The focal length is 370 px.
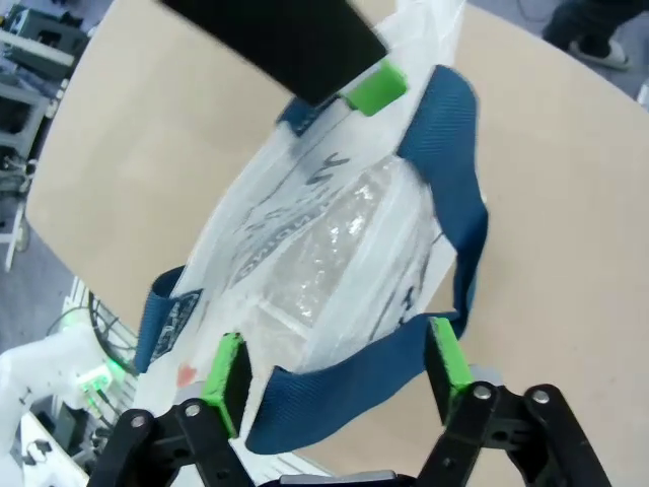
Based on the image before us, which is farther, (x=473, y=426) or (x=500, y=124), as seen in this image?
(x=500, y=124)

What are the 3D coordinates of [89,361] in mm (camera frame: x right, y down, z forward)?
(-481, 227, 624)

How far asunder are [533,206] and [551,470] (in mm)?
363

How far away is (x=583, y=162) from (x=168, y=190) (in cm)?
53.7

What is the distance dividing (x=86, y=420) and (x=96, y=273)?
1.524 ft

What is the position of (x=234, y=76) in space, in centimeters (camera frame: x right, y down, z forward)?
(-12.5, -24.0, 46.0)

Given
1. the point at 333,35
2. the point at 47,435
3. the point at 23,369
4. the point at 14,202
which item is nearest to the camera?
the point at 333,35

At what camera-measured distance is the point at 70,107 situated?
53.7cm

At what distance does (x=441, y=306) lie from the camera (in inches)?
15.08

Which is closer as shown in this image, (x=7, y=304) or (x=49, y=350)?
(x=49, y=350)

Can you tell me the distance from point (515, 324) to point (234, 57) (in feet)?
1.639

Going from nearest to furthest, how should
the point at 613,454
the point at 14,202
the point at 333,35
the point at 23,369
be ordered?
1. the point at 333,35
2. the point at 613,454
3. the point at 23,369
4. the point at 14,202

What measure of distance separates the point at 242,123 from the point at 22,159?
183.6 centimetres

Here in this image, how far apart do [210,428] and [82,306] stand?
778mm

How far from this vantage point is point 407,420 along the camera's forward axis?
0.396 meters

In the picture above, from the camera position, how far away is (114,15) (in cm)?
52.5

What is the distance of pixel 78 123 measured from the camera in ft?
1.738

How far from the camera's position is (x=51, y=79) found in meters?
1.435

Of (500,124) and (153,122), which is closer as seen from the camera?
(500,124)

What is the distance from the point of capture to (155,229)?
482 millimetres

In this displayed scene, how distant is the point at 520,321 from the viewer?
1.209 ft

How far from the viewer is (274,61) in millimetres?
76

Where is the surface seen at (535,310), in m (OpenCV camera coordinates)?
(0.236, 0.068, 0.364)
